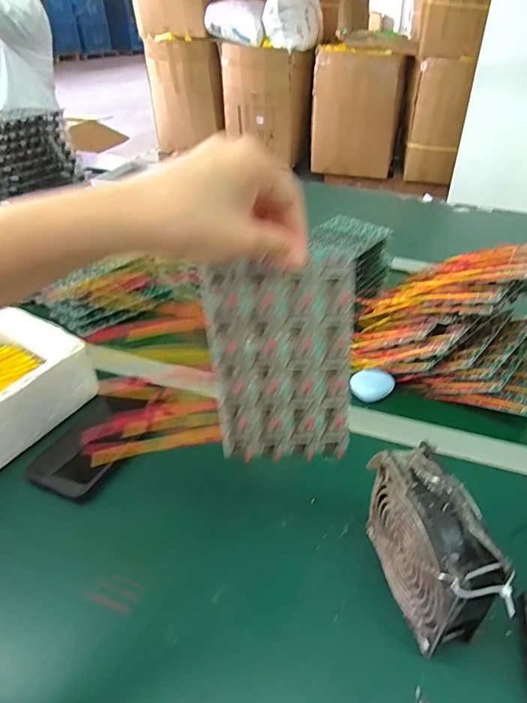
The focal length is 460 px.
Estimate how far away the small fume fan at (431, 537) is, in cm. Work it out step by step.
Opposite edges: (378, 452), (471, 638)
Actual span ≈ 16.9 cm
Apparent span = √((471 − 378)² + (638 − 452)²) = 208 px
Depth = focal length × actual span / apparent span = 460 × 16.9 / 208 = 37.4 cm
